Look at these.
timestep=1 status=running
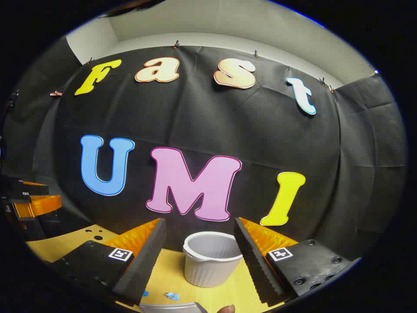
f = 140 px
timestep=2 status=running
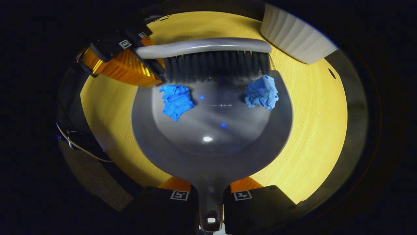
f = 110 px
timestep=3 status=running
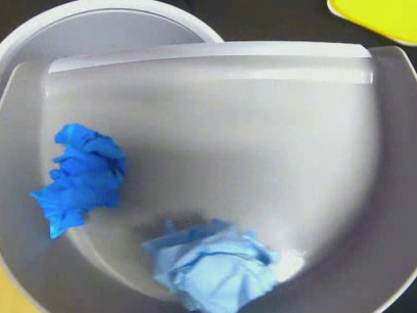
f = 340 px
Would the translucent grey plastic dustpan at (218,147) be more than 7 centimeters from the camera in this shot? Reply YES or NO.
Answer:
YES
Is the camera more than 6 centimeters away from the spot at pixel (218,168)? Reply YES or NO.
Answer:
YES
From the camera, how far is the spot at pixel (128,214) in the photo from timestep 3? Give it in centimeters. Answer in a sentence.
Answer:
The spot at pixel (128,214) in the photo from timestep 3 is at a depth of 15.0 centimeters.
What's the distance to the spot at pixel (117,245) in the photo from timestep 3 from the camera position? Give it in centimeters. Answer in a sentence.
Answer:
The spot at pixel (117,245) in the photo from timestep 3 has a depth from the camera of 14.6 centimeters.
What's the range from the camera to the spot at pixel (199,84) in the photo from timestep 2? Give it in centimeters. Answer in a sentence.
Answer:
The spot at pixel (199,84) in the photo from timestep 2 lies at roughly 14.5 centimeters from the camera.
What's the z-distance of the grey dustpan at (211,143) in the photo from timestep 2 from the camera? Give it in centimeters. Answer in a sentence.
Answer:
The range from the camera to the grey dustpan at (211,143) in the photo from timestep 2 is 14.5 centimeters.
